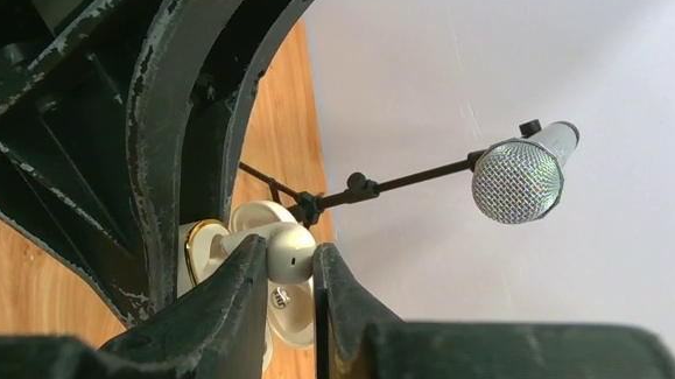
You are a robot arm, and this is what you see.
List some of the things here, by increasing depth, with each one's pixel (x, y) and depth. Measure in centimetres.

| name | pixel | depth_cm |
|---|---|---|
| silver microphone | [515, 181] | 26.6 |
| black microphone stand | [308, 209] | 60.8 |

